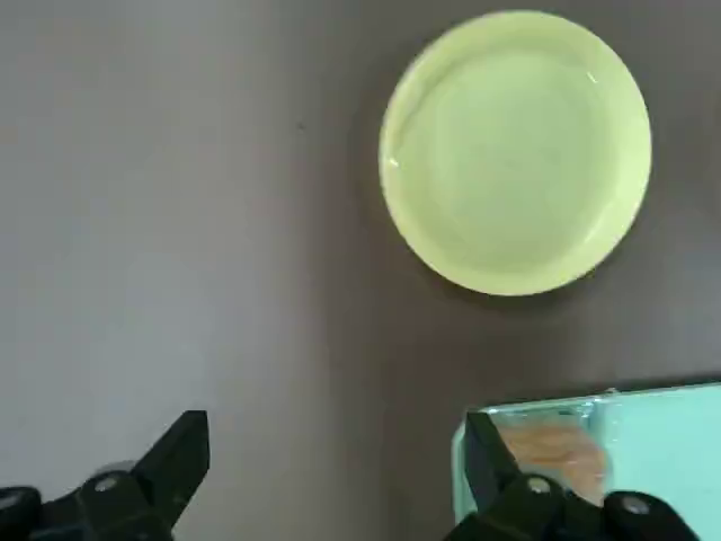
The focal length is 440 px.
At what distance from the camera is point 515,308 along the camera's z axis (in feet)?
1.067

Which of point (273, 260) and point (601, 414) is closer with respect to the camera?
point (273, 260)

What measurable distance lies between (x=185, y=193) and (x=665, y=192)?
1.137 ft

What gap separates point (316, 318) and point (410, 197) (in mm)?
109

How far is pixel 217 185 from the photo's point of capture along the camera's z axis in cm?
30.2

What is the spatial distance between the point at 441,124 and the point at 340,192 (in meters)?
0.083

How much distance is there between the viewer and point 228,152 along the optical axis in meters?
0.299

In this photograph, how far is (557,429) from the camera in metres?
0.324

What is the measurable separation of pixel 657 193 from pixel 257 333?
31.1cm

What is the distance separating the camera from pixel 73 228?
0.984 feet

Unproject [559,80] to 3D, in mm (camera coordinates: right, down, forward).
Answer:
(136, -136, 301)

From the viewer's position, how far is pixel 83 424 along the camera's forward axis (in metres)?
0.318

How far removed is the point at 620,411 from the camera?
0.337 meters

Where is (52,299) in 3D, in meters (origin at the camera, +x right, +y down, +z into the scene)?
(-0.218, 0.016, 0.305)

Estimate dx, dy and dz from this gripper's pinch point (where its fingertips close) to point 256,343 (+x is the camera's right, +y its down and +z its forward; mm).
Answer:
(-69, -2, 161)

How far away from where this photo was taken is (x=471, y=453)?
5.09 inches

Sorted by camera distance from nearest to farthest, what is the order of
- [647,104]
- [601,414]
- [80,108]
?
[80,108] → [647,104] → [601,414]

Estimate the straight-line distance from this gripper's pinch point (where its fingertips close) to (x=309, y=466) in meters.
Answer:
0.201

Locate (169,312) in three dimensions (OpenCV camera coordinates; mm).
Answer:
(-138, 26, 311)

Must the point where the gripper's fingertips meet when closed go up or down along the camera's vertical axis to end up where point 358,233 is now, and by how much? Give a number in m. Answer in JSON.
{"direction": "up", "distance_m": 0.081}

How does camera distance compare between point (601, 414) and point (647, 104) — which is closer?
point (647, 104)

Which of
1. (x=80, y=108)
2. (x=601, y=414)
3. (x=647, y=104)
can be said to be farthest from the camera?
(x=601, y=414)

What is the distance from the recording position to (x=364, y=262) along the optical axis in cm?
31.4

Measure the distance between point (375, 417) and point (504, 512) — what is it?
10.01 inches

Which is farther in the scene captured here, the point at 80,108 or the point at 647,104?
the point at 647,104

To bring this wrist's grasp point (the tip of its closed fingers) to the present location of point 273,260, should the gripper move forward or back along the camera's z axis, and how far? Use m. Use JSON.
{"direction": "forward", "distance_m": 0.154}

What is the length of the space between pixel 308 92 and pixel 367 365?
0.198m
